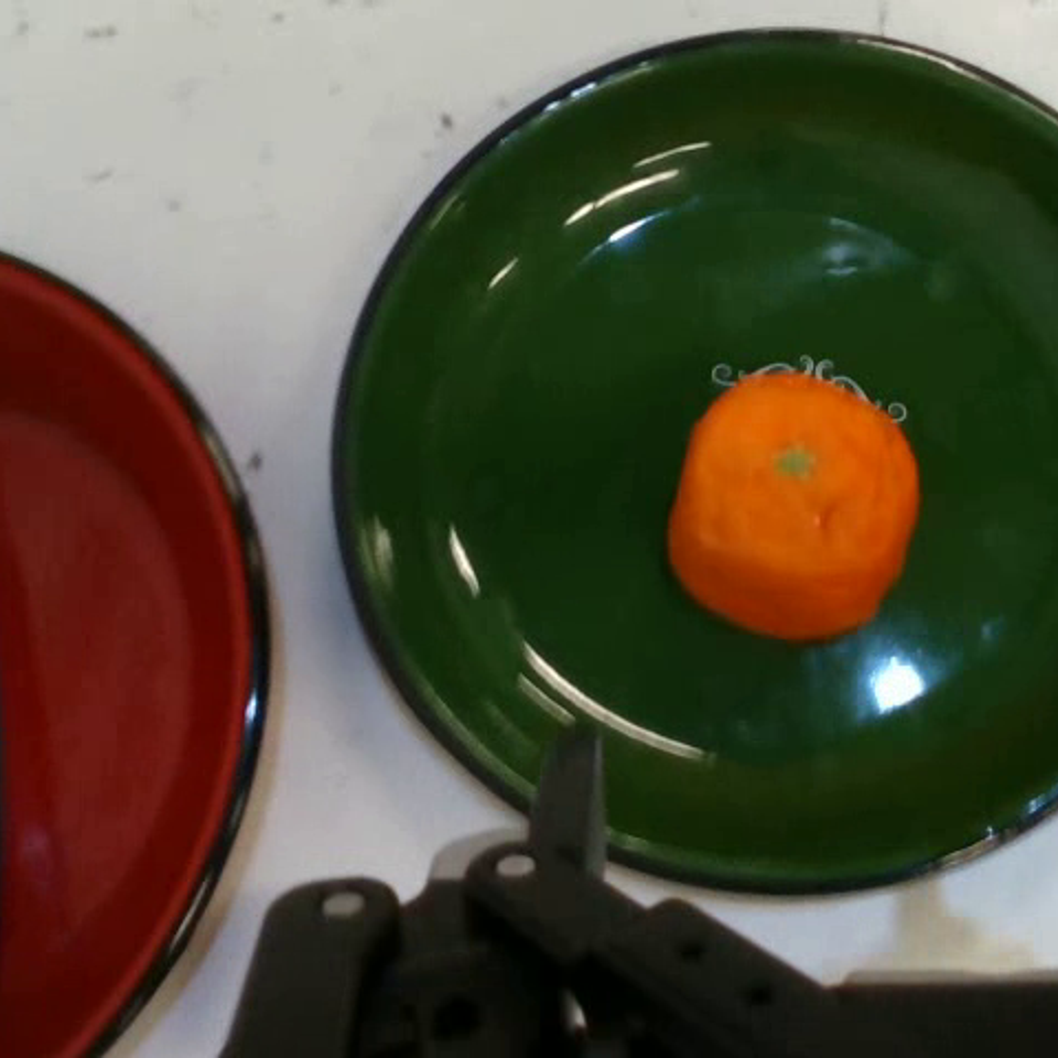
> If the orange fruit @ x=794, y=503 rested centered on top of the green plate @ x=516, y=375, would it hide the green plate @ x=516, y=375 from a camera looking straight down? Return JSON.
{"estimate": "no"}
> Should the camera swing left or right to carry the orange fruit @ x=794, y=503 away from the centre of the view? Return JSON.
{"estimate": "left"}
